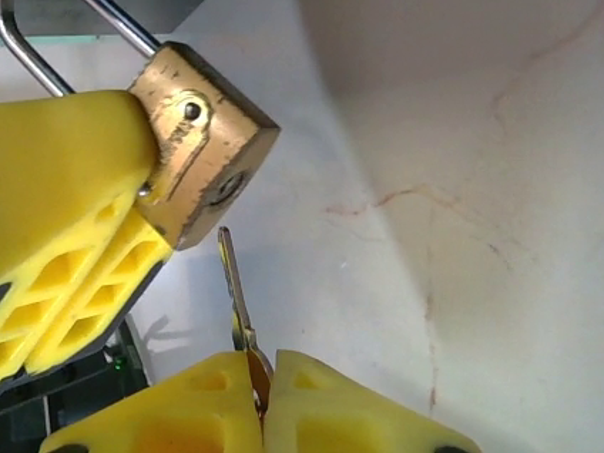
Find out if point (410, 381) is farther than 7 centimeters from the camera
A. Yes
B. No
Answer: A
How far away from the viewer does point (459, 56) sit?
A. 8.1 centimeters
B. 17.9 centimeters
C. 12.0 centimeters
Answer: A
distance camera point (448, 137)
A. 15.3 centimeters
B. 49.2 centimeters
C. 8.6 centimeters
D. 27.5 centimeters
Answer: C
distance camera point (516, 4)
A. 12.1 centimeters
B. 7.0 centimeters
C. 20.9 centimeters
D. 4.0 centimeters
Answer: B
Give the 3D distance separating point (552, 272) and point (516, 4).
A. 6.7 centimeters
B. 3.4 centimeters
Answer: B
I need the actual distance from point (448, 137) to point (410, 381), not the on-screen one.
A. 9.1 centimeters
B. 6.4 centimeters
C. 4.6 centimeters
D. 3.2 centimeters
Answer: C
